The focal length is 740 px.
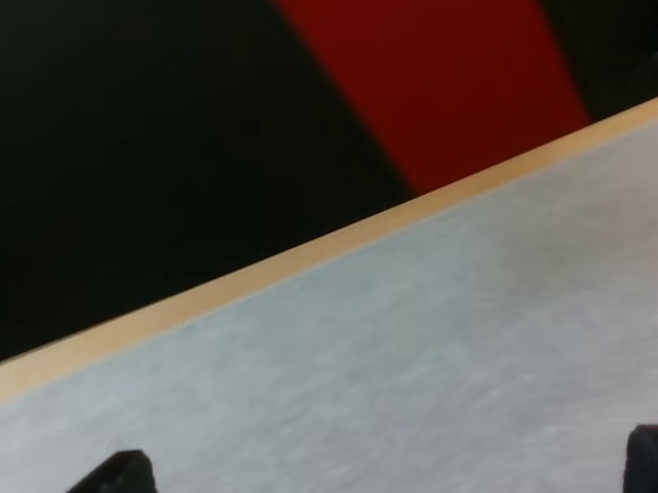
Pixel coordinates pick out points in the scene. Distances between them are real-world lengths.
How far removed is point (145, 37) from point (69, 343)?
0.366 meters

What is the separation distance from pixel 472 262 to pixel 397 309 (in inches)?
3.25

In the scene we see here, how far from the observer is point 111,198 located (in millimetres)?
927

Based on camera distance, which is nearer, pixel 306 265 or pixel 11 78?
pixel 306 265

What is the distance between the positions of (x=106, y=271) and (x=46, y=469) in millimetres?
456

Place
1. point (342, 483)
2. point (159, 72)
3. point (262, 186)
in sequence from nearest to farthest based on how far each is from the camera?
point (342, 483), point (159, 72), point (262, 186)

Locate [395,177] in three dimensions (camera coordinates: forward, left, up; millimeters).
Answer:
(1103, -99, 102)

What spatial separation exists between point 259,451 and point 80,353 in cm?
21.3

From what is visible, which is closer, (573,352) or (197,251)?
(573,352)

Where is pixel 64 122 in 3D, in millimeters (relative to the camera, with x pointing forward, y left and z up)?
(860, 299, 141)

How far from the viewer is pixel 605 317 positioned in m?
0.571

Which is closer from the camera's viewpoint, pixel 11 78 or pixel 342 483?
pixel 342 483

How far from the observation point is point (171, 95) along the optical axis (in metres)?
0.894

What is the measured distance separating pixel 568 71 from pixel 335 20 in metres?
0.404

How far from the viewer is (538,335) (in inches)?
22.44

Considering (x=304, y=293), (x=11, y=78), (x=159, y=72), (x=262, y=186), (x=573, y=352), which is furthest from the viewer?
(x=262, y=186)

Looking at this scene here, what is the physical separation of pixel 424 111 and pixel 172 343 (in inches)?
22.30

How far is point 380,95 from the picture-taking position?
3.324ft

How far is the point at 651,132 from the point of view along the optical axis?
2.424 feet

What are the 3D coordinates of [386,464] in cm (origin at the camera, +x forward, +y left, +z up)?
(50.9, -4.0, -15.1)

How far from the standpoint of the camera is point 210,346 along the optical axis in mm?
631

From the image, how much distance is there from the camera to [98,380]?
0.625 meters

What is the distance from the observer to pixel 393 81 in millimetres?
1008
